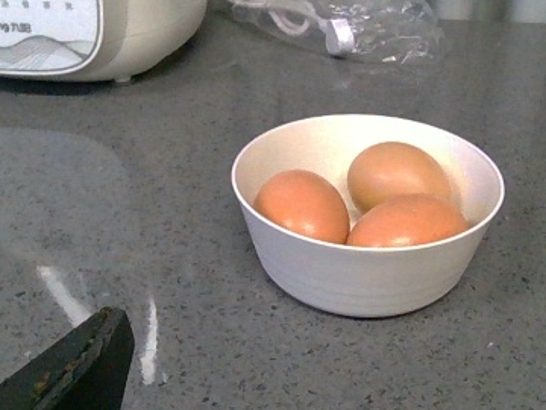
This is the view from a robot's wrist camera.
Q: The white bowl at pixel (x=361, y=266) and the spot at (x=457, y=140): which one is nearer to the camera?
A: the white bowl at pixel (x=361, y=266)
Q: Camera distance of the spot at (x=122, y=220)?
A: about 319 mm
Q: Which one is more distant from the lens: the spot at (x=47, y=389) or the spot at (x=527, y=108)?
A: the spot at (x=527, y=108)
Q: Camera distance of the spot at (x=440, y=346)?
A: about 237 mm
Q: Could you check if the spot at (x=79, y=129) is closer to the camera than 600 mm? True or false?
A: true
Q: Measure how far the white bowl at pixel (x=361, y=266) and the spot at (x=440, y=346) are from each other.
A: about 51 mm
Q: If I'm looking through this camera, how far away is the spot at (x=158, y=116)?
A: about 431 mm
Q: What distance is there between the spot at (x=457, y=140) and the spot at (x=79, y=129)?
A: about 253 mm
